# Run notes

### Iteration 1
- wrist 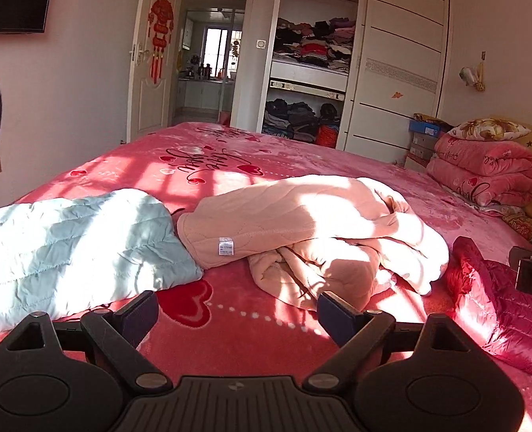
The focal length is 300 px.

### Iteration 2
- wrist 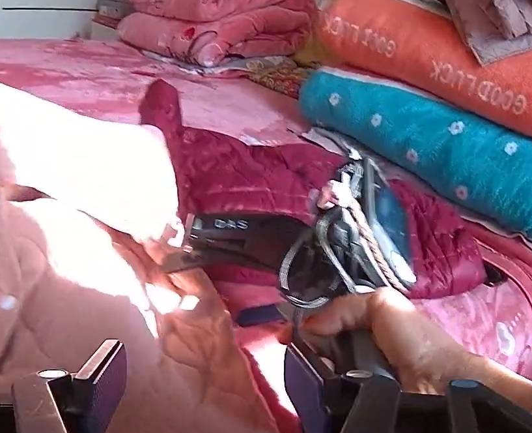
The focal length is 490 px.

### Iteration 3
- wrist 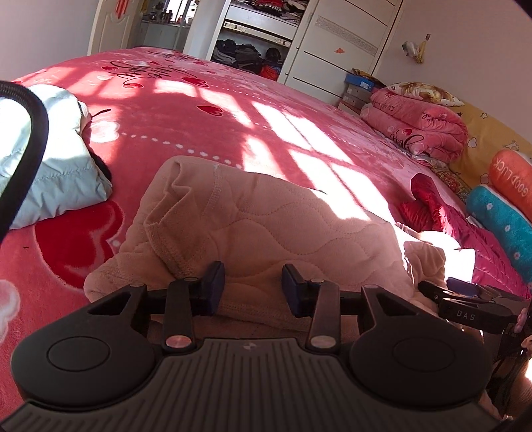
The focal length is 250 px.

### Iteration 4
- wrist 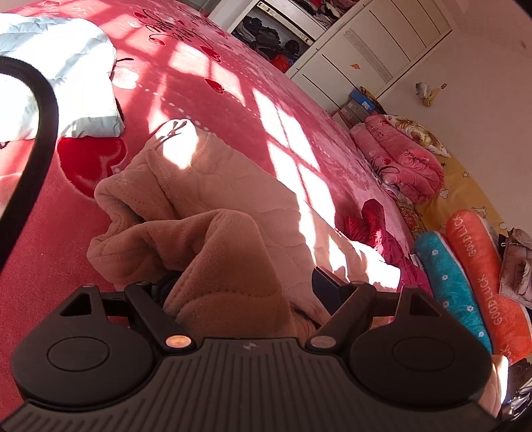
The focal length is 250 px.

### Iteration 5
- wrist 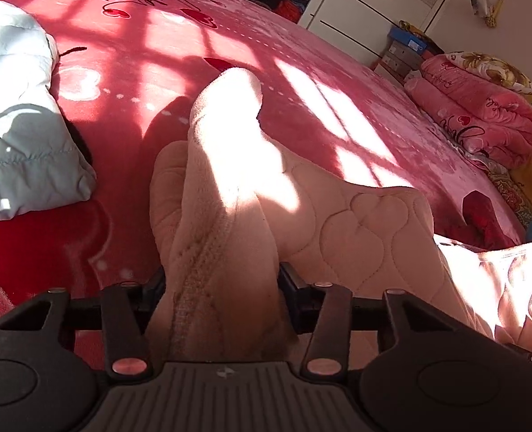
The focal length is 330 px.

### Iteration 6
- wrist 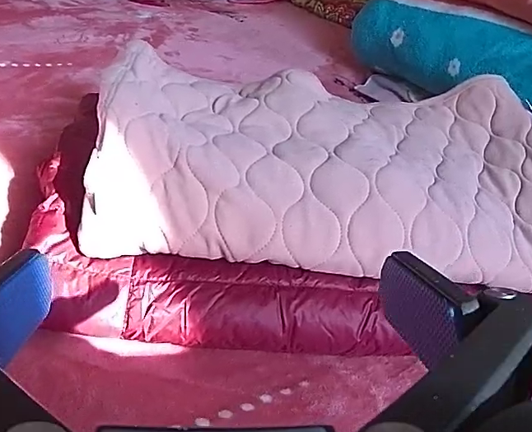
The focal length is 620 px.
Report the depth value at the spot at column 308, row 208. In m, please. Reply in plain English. Maybe 0.41 meters.
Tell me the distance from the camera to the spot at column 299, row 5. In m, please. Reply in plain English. It's roughly 1.33 meters from the lens.
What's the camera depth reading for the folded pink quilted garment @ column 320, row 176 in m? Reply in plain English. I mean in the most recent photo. Roughly 0.43 meters.
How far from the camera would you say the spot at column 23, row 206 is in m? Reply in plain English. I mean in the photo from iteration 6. 0.51 meters from the camera.
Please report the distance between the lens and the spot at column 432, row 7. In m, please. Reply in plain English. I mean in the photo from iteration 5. I'd say 2.00 meters.
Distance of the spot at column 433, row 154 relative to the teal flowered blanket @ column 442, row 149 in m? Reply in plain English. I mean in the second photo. Around 0.02 meters, point to point.
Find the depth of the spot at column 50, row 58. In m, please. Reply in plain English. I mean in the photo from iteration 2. Close to 1.27 meters.
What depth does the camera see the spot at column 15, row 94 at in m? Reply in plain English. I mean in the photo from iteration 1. It's roughly 1.05 meters from the lens.
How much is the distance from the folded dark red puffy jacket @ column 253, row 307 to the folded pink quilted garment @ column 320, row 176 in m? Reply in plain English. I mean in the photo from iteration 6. My estimate is 0.10 meters.
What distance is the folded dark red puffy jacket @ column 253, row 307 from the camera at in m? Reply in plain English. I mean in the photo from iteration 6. Roughly 0.40 meters from the viewpoint.
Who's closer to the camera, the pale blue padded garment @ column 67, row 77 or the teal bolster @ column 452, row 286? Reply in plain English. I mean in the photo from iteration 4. The closer one is the pale blue padded garment.
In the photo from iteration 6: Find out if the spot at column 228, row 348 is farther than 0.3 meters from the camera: Yes
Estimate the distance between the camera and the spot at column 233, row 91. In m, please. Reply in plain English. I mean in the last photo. Its depth is about 0.54 meters.
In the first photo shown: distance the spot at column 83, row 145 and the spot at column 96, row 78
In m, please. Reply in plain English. My estimate is 0.52 meters.
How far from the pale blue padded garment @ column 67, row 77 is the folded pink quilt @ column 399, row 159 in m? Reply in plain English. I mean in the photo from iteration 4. Close to 1.39 meters.
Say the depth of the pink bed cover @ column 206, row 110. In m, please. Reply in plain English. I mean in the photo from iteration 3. Somewhere near 0.41 meters.
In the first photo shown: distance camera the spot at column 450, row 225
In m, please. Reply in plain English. It's about 0.71 meters away.
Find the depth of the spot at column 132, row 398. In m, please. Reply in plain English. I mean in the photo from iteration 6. 0.36 meters from the camera.
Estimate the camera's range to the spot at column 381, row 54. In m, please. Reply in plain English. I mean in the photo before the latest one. 2.29 meters or so.
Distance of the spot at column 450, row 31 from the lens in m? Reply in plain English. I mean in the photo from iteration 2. It's roughly 0.72 meters from the lens.
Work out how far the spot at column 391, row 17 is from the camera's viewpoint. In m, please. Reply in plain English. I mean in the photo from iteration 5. Approximately 2.08 meters.
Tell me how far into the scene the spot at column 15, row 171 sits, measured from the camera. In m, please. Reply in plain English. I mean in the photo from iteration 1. 1.21 meters from the camera.
